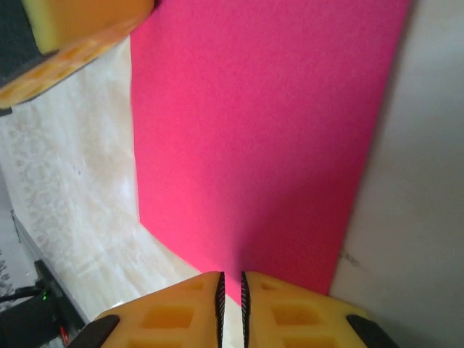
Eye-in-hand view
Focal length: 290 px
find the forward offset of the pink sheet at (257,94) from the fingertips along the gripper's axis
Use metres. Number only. 0.006
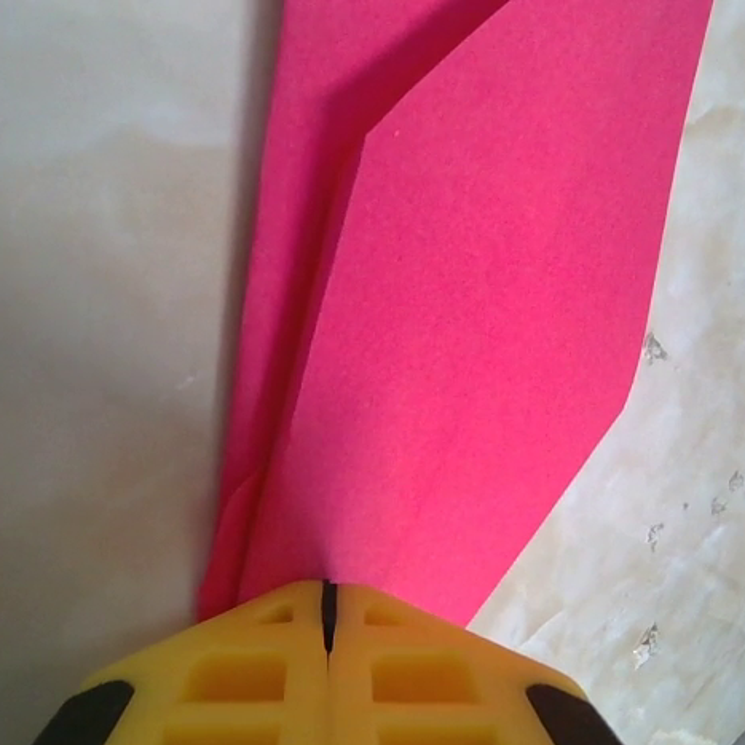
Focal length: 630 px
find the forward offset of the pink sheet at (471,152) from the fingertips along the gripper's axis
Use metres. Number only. 0.025
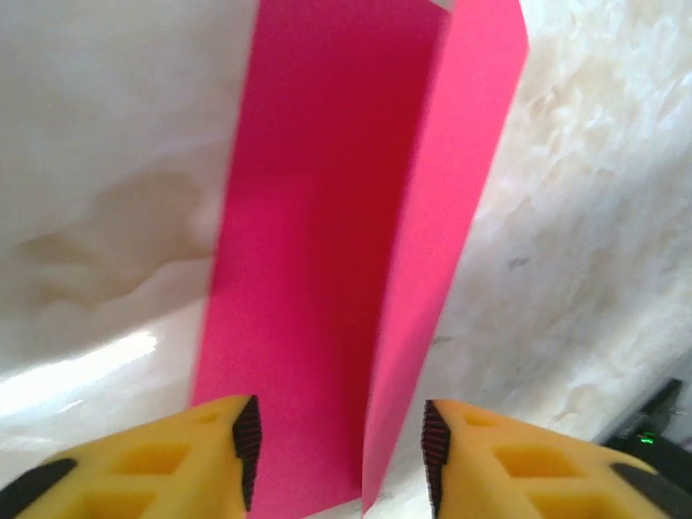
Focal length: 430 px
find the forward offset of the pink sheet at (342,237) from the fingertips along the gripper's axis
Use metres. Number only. 0.053
